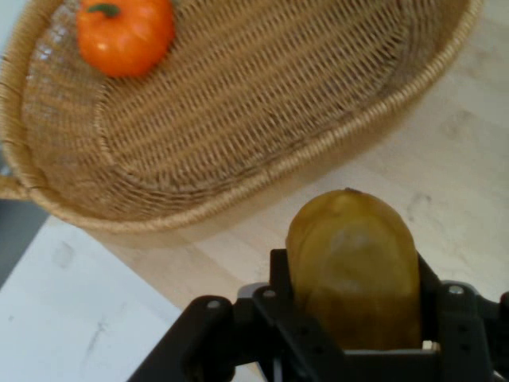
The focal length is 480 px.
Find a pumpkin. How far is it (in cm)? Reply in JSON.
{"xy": [126, 36], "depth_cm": 37.8}
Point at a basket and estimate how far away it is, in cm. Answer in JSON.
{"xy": [264, 83], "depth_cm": 38.7}
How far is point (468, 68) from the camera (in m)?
0.354
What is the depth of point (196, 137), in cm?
38.9
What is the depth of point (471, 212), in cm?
32.2
